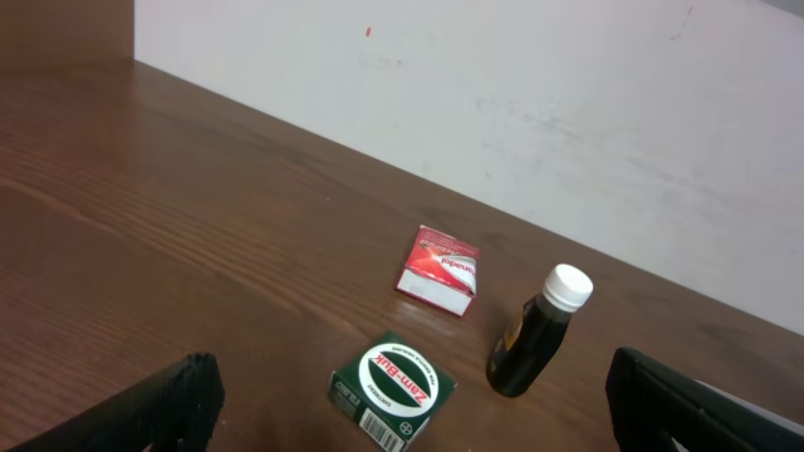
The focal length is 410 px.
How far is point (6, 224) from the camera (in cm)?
29.9
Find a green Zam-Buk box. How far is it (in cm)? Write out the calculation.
Location: (390, 388)
Edge pixels: (357, 358), (426, 422)
Size in pixels = √((426 - 357)² + (422 - 358)²) = 94 px
Physical size ≈ 5.9 cm
Distance = focal length × physical size / size in pixels = 410 × 5.9 / 94 = 25.7 cm
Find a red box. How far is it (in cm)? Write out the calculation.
Location: (436, 280)
Edge pixels: (409, 257), (475, 284)
Size in pixels = √((475 - 409)² + (284 - 257)²) = 71 px
Physical size ≈ 6.5 cm
Distance = focal length × physical size / size in pixels = 410 × 6.5 / 71 = 37.5 cm
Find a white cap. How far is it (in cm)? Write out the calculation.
Location: (568, 284)
Edge pixels: (549, 274), (584, 301)
Size in pixels = √((584 - 549)² + (301 - 274)²) = 44 px
Physical size ≈ 2.9 cm
Distance = focal length × physical size / size in pixels = 410 × 2.9 / 44 = 27.0 cm
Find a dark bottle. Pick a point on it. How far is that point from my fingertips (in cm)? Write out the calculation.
Where the fingertips would meet: pixel (401, 371), depth ≈ 9.5 cm
Dark bottle: pixel (525, 347), depth ≈ 29.9 cm
Forward = object depth - fingertip depth = 29.9 - 9.5 = 20.4 cm
Right of the fingertips ≈ 8.9 cm
Down from the fingertips ≈ 5.5 cm
Total distance = √(forward² + right² + down²) = √(20.4² + 8.9² + 5.5²) = 22.9 cm
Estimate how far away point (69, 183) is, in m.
0.356
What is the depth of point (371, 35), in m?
0.532
